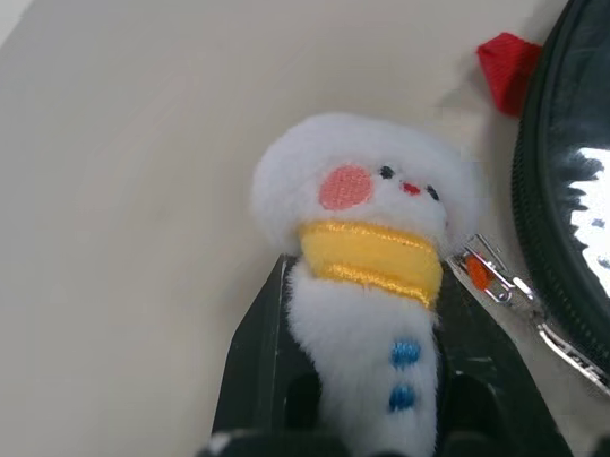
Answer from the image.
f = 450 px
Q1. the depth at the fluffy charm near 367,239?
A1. 2.8 inches

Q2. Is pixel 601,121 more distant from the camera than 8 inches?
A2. no

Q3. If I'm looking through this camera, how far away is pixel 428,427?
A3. 2.4 inches

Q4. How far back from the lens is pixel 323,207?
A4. 3.0 inches

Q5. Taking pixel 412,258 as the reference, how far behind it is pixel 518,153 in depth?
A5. 2.1 inches

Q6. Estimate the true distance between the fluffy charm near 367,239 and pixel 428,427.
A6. 1.1 inches

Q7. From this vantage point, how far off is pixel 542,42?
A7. 5.4 inches

